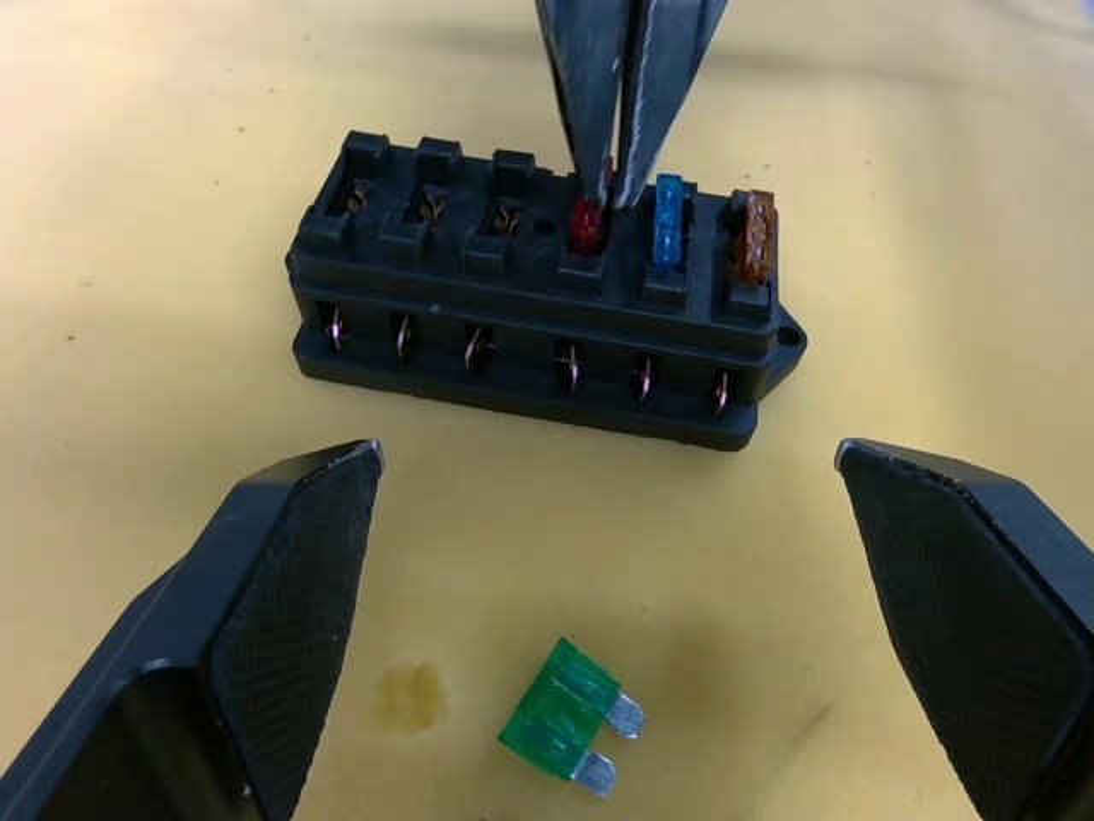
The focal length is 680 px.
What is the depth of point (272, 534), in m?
0.067
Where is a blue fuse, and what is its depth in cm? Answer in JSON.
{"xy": [670, 187], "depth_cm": 12.9}
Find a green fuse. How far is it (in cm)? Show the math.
Location: (571, 696)
Edges: (548, 771), (610, 675)
Apparent size = √((610 - 548)² + (771 - 675)²) = 114 px
True size ≈ 1.7 cm
Distance = focal length · true size / apparent size = 680 · 1.7 / 114 = 10.1 cm
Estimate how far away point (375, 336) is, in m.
0.140
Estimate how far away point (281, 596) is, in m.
0.067
